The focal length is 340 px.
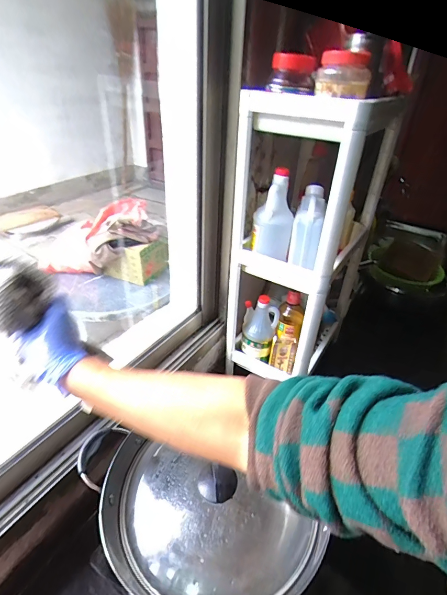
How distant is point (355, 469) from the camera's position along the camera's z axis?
0.752 ft

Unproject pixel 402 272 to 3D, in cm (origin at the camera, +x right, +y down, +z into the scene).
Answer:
(66.7, -9.5, 126.9)

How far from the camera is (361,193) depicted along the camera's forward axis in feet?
3.19

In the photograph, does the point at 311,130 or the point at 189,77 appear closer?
the point at 311,130

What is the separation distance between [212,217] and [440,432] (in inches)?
24.19

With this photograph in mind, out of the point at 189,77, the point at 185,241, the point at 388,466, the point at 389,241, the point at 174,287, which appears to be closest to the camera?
the point at 388,466

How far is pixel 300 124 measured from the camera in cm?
56.1

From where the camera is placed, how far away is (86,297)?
1864mm

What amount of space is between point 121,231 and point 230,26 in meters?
1.41

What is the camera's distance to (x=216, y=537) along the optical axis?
47.0 cm

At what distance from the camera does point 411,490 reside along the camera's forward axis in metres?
0.20

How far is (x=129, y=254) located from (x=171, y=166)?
1.14m

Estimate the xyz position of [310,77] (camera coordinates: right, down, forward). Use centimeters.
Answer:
(14.2, -35.9, 55.4)

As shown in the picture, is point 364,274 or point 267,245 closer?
point 267,245

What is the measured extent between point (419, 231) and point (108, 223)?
1877 millimetres

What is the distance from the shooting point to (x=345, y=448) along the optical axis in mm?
236

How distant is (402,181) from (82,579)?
6.800ft

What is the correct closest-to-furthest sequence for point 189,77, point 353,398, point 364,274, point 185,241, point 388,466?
point 388,466 < point 353,398 < point 189,77 < point 185,241 < point 364,274

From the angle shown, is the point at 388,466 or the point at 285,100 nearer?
the point at 388,466

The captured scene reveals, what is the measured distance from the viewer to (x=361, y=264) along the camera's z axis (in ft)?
3.94

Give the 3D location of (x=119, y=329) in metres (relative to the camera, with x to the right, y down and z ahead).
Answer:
(-0.682, 0.211, 2.234)

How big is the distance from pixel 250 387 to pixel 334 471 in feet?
0.38

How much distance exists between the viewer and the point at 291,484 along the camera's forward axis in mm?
272
